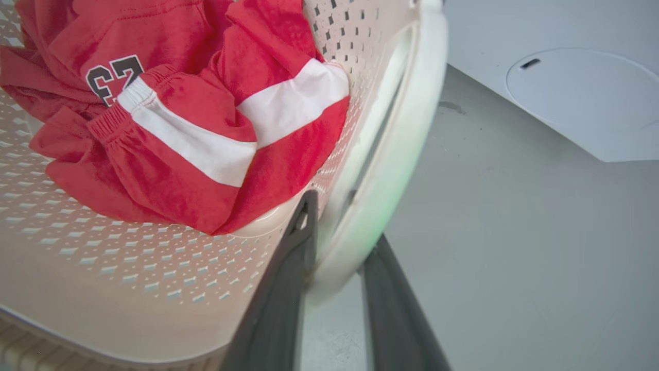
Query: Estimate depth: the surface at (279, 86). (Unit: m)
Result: 0.192 m
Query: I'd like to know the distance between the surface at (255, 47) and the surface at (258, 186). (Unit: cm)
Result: 10.7 cm
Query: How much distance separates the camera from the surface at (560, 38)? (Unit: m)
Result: 0.201 m
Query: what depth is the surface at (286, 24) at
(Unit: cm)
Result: 19.0 cm
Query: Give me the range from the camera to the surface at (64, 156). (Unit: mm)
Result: 186 mm
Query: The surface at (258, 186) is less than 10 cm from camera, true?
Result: no
